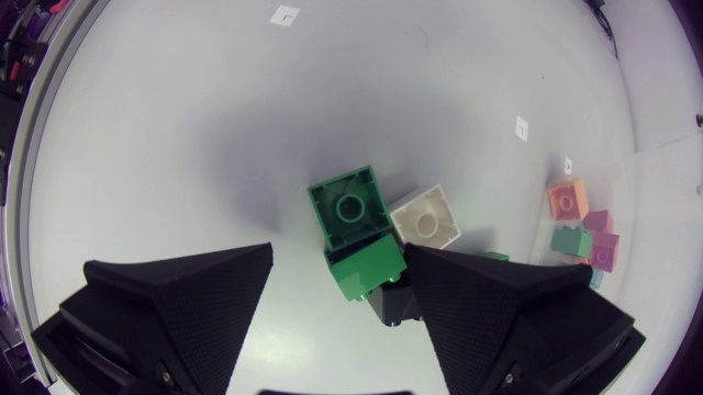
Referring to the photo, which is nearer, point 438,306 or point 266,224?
point 438,306

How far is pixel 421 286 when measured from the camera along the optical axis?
9.1 centimetres

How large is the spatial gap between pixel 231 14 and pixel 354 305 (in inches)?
8.18

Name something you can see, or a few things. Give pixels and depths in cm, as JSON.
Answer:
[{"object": "white brick", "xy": [431, 221], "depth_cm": 12.1}, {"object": "green brick", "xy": [352, 209], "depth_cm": 11.9}]

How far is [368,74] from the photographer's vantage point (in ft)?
0.471

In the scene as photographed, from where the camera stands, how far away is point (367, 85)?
0.469 feet

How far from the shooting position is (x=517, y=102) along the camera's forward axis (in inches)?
6.42

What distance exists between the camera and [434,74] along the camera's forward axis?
151 millimetres

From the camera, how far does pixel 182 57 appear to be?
126 mm

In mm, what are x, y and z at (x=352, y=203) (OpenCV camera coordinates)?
(5, 9, 119)

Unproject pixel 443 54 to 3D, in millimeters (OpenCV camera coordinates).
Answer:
(74, -95, 153)

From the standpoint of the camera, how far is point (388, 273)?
0.348ft

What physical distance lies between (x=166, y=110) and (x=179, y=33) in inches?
2.44

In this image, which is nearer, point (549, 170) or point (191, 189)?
point (191, 189)

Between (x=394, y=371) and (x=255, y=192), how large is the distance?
15.1cm

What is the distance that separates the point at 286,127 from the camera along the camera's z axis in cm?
13.4

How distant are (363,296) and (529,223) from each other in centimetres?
15.2

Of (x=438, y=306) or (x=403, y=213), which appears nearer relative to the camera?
(x=438, y=306)
